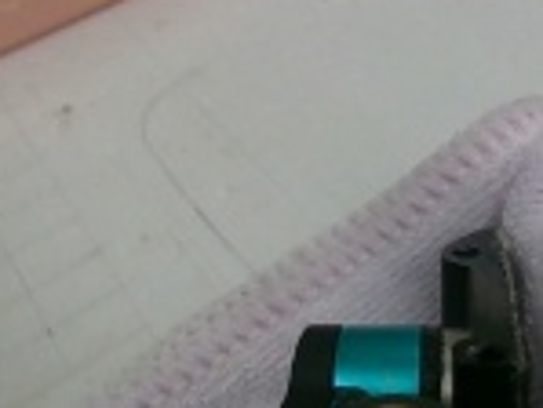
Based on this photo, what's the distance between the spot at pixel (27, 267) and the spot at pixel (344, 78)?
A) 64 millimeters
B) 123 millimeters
B
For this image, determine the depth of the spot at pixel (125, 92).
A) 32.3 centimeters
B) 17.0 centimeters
A
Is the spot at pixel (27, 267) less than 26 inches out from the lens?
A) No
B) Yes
B
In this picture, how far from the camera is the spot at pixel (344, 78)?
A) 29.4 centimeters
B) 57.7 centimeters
A
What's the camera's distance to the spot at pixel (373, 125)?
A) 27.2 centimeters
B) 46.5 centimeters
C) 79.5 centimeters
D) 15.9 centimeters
A
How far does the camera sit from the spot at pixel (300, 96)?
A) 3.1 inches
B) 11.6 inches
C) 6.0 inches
B
